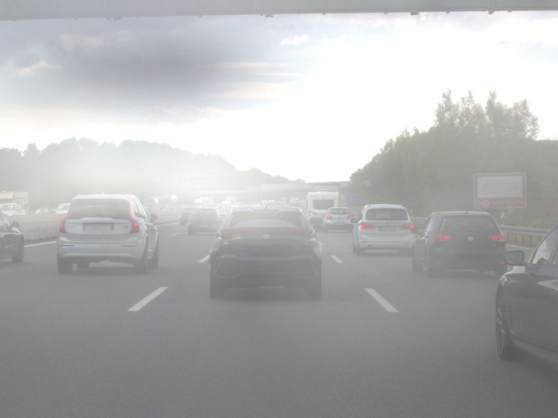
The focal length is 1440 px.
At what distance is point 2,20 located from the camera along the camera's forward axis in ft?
110

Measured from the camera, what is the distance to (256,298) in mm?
21524

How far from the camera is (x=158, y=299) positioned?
23952 mm

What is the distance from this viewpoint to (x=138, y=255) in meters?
29.5

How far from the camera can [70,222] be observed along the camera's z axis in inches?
1162

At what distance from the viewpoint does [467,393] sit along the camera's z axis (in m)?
12.1

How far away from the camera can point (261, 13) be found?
33520mm

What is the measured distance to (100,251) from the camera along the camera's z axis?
29.4m

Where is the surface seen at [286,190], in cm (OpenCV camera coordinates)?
(11, -28, 2161)

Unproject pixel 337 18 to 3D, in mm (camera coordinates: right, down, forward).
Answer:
(1367, -4424, 33679)

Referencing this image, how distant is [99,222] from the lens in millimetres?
29421

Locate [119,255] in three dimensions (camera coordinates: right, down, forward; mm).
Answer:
(-3274, 939, 29409)
